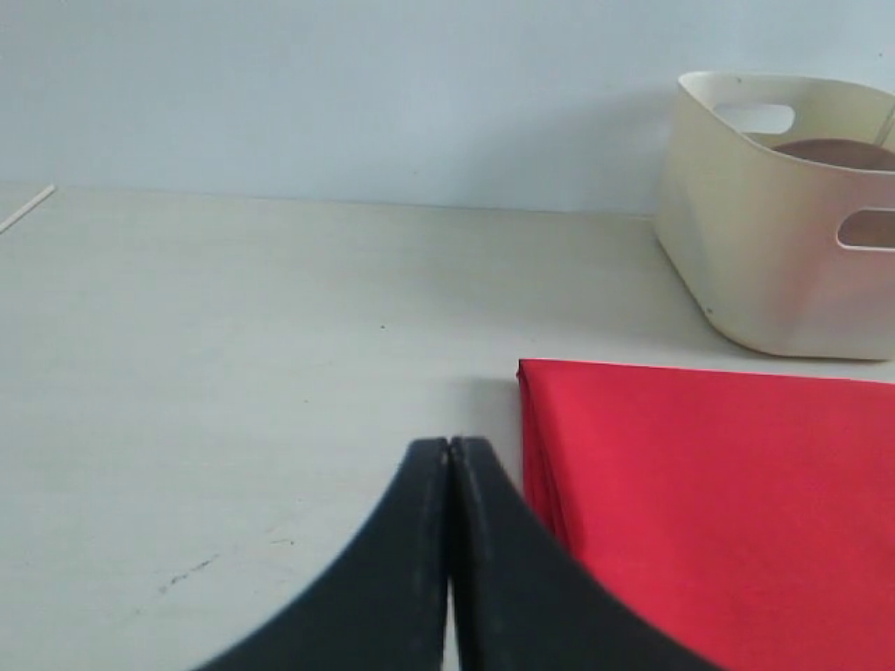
On which side, left or right, of the fingers is the cream bin at pixel (783, 238)?
Answer: right
Say the depth of the cream bin at pixel (783, 238).
Answer: 43.7 cm
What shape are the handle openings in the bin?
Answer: Elongated ovals with rounded ends
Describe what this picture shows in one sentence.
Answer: A dark gripper points out over a pale tabletop with a folded red cloth on the right and a cream bin with handle openings behind it, against a plain light wall.
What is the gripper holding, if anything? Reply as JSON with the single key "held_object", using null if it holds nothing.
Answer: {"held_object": null}
